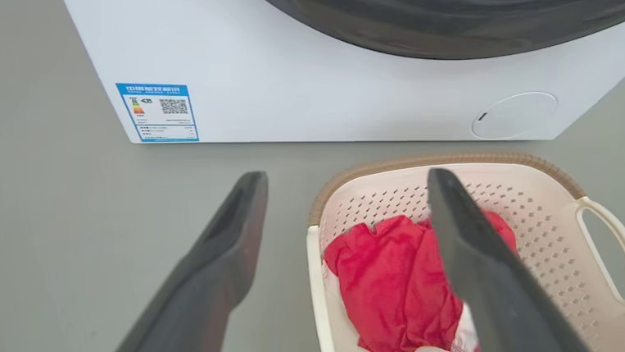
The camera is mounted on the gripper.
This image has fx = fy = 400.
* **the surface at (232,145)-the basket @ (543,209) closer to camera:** the basket @ (543,209)
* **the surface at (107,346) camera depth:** 42.0 centimetres
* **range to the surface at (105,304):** 43.7 centimetres
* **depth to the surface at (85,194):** 49.0 centimetres
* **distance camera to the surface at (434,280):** 42.2 centimetres
